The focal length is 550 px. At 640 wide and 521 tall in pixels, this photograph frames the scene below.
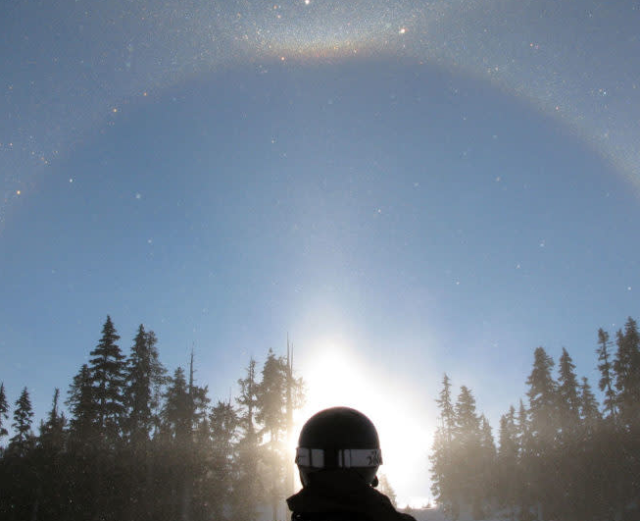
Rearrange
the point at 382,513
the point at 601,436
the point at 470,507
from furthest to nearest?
the point at 470,507 > the point at 601,436 > the point at 382,513

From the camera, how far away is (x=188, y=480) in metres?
38.2

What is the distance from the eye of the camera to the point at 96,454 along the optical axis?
3625cm

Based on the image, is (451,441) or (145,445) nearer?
(145,445)

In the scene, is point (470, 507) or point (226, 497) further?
point (470, 507)

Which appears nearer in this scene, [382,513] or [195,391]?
[382,513]

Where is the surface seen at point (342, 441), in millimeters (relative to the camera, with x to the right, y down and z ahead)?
(131, 1041, 3092)

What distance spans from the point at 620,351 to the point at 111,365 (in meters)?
46.8

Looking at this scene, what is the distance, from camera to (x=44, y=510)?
35875mm

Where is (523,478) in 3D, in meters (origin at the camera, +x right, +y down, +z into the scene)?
(20.26, 21.70, 52.71)

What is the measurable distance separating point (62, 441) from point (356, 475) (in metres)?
41.1

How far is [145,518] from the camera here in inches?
1457

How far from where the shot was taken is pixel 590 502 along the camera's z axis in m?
45.8

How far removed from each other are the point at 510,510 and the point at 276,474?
98.9 feet

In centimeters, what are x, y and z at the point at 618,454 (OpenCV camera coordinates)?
(2532, 1651, 4473)

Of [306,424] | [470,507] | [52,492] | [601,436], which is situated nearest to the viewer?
[306,424]

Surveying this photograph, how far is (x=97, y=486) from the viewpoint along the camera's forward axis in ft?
119

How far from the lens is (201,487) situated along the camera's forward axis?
3893cm

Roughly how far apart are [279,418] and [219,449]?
7039 mm

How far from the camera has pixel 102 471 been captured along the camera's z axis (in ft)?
119

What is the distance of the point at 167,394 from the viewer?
4726 cm

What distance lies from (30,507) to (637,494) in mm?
45870

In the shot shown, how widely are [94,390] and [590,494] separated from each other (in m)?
41.5
